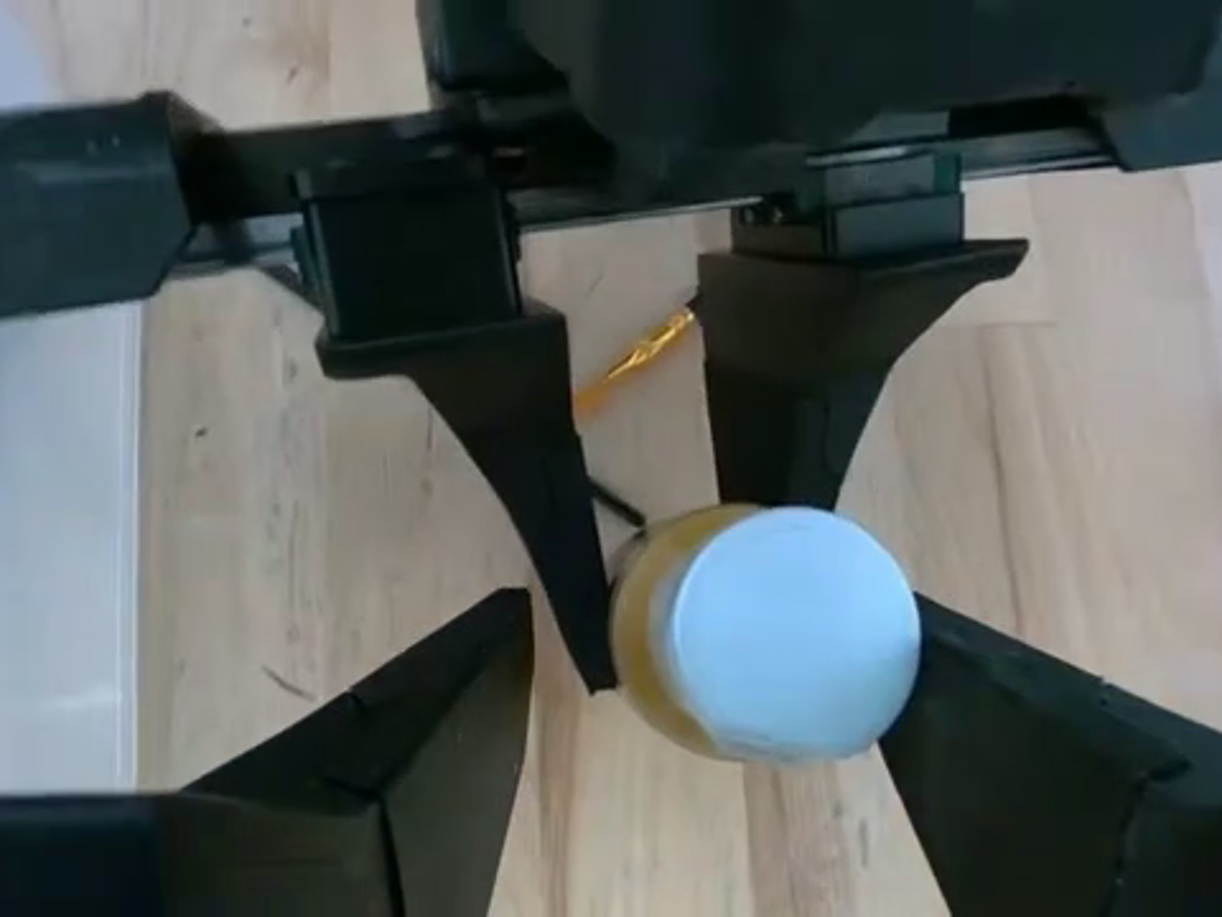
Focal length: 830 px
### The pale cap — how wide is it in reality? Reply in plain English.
A grasp on the pale cap requires a jaw opening of about 1.1 inches.

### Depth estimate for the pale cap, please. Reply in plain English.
From where the picture was taken, the pale cap is about 3.4 inches away.

